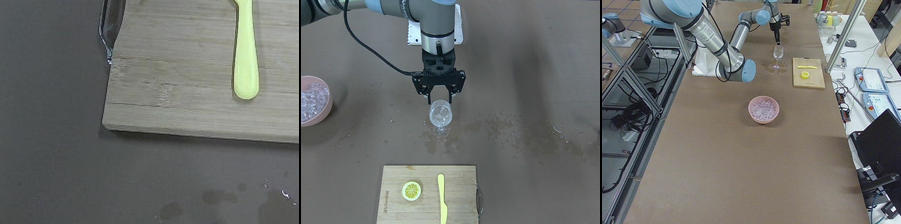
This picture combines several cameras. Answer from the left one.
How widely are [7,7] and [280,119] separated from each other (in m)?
0.294

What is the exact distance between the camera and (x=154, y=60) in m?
0.425

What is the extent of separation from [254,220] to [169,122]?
0.372ft

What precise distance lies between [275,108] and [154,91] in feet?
0.359

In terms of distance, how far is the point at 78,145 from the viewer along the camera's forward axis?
0.427m

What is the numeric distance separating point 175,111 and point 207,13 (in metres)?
0.102

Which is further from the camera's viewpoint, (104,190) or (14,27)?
(14,27)

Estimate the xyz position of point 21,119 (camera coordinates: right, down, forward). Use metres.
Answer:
(-0.118, 0.007, 0.445)

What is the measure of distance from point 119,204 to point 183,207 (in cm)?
5.6

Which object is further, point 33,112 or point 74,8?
point 74,8

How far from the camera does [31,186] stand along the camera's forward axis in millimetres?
422

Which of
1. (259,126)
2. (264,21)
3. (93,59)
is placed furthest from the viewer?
(93,59)

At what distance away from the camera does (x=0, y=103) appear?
17.85 inches

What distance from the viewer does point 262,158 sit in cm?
39.5

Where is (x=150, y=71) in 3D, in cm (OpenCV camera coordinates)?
(0.2, -3.7, 42.2)

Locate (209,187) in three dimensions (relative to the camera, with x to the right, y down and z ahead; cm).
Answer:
(5.3, 6.6, 39.5)

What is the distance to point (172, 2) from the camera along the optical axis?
1.450 feet

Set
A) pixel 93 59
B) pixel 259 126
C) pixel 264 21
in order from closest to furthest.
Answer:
pixel 259 126 < pixel 264 21 < pixel 93 59

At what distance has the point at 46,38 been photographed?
46.9 centimetres

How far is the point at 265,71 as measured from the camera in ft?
1.326

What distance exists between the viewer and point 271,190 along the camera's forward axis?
1.262ft

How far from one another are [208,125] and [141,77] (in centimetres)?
7.7

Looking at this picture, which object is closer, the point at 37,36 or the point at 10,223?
the point at 10,223
